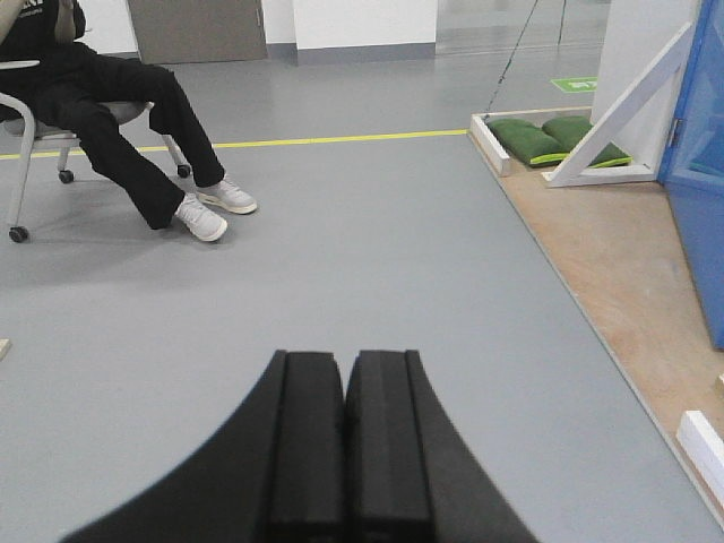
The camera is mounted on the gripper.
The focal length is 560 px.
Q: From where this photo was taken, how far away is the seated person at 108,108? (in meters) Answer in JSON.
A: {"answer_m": 1.720}
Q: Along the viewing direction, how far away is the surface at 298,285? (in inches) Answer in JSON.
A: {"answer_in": 67.0}
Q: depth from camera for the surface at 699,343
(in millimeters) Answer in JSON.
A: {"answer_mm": 1369}
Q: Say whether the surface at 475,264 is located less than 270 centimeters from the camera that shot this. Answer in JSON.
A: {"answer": true}
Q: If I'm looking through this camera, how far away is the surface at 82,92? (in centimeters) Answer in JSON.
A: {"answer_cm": 178.3}
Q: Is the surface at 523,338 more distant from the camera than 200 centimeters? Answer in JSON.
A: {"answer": false}
